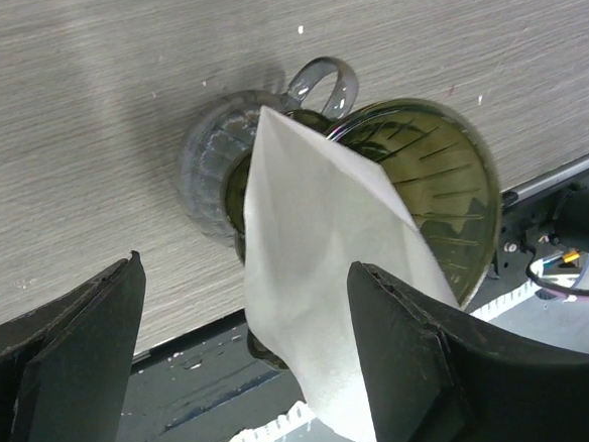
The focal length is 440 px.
Can you tell me whether the spot at pixel column 443, row 264 or the spot at pixel column 226, row 383 is closer to the camera?
A) the spot at pixel column 443, row 264
B) the spot at pixel column 226, row 383
Answer:
A) the spot at pixel column 443, row 264
Give the depth of the spot at pixel column 59, row 370 relative to the camera.
A) 81.9 cm
B) 17.2 cm
C) 7.9 cm
D) 37.5 cm
Answer:
C) 7.9 cm
Which one is more distant from the lens: the spot at pixel column 210, row 166 or the spot at pixel column 139, row 281?
A) the spot at pixel column 139, row 281
B) the spot at pixel column 210, row 166
Answer:
B) the spot at pixel column 210, row 166
camera to the spot at pixel column 467, row 91 distance pls
A) 187.6 cm
B) 39.2 cm
C) 85.8 cm
Answer:
B) 39.2 cm
Compute the depth of the spot at pixel column 79, row 267 in camera coordinates.
A) 28.3 cm
B) 5.9 cm
C) 2.7 cm
D) 12.9 cm
Answer:
A) 28.3 cm
